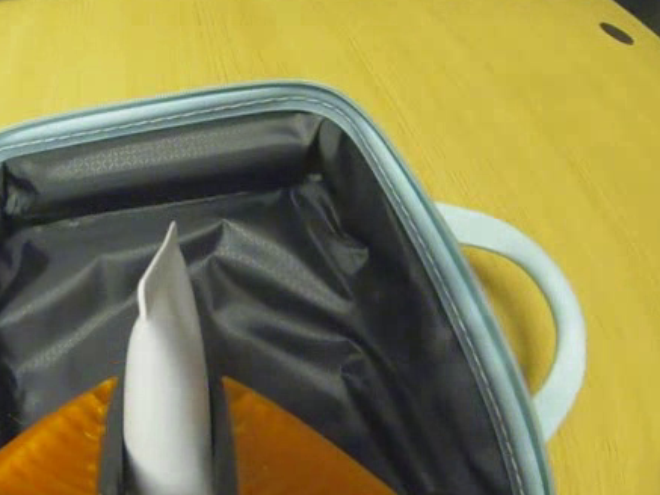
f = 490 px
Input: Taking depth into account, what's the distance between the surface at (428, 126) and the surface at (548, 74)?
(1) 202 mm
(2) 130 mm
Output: (1)
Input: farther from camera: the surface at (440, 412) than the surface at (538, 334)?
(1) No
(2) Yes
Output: (1)
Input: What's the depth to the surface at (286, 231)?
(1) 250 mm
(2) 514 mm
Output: (1)
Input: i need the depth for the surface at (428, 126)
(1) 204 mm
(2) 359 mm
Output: (2)
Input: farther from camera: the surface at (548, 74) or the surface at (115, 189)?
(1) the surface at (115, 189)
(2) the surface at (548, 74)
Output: (2)
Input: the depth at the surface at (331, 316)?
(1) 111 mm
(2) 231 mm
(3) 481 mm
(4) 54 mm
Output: (2)
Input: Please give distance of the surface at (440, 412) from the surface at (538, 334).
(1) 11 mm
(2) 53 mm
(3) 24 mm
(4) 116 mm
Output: (4)
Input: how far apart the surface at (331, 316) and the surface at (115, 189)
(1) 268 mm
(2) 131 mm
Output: (2)
